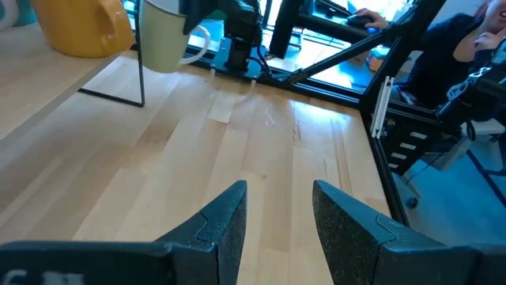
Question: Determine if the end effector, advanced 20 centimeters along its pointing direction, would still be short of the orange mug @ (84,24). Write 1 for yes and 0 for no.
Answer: 1

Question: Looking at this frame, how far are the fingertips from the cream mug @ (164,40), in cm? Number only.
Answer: 41.7

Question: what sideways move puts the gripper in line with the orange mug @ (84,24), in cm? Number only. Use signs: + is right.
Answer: -22.2

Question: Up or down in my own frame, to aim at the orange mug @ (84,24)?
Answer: up

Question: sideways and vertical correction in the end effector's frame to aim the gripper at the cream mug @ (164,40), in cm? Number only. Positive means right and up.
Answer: [-16.8, 7.4]

